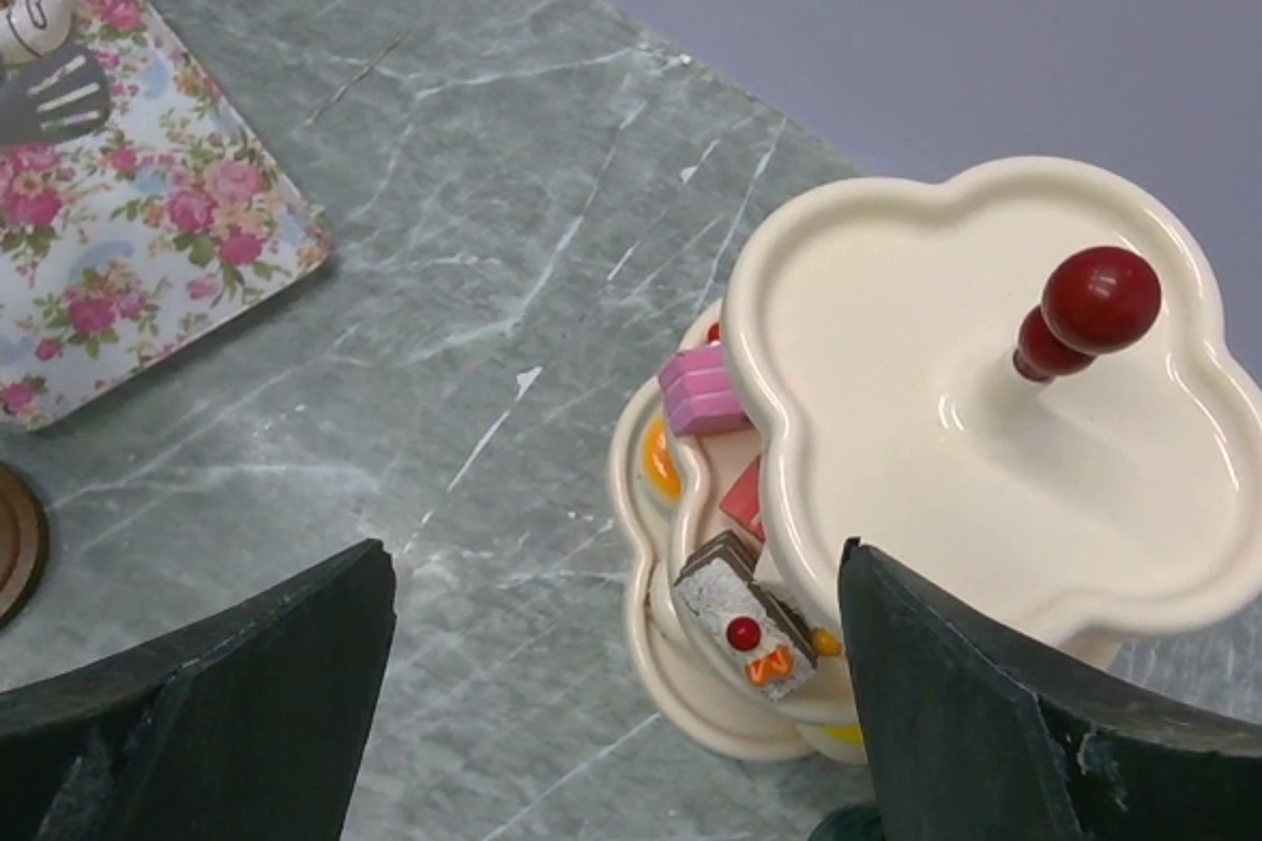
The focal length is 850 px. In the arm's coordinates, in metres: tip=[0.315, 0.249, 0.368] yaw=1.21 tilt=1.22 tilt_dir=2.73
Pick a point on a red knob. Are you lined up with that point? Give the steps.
Red knob: pixel (1104, 299)
Going straight down, the gripper lands at: (546, 691)
Offset right in the picture ≈ 0.133 m
Offset up in the picture ≈ 0.083 m
Picture right, in the arm's axes = (cos(yaw), sin(yaw)) = (cos(1.21), sin(1.21)) = (0.353, 0.936)
Picture up, in the arm's axes = (-sin(yaw), cos(yaw)) = (-0.936, 0.353)
Move = offset right · picture right + offset up · picture up = 0.133 · (0.353, 0.936) + 0.083 · (-0.936, 0.353) = (-0.031, 0.154) m
Goal = tip + move = (0.315, 0.249) + (-0.031, 0.154) = (0.284, 0.403) m
Length of the move = √((-0.031)² + 0.154²) = 0.157 m
Lined up (within 0.02 m)? 0.157 ≥ 0.02, so no
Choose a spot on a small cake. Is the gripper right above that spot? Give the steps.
Small cake: pixel (760, 633)
Going straight down, the gripper lands at: (546, 691)
Offset right in the picture ≈ 0.077 m
Offset up in the picture ≈ 0.013 m
Picture right, in the arm's axes = (cos(yaw), sin(yaw)) = (cos(1.21), sin(1.21)) = (0.353, 0.936)
Picture up, in the arm's axes = (-sin(yaw), cos(yaw)) = (-0.936, 0.353)
Move = offset right · picture right + offset up · picture up = 0.077 · (0.353, 0.936) + 0.013 · (-0.936, 0.353) = (0.015, 0.077) m
Goal = tip + move = (0.315, 0.249) + (0.015, 0.077) = (0.330, 0.326) m
Length of the move = √(0.015² + 0.077²) = 0.078 m
Lined up (within 0.02 m)? 0.078 ≥ 0.02, so no
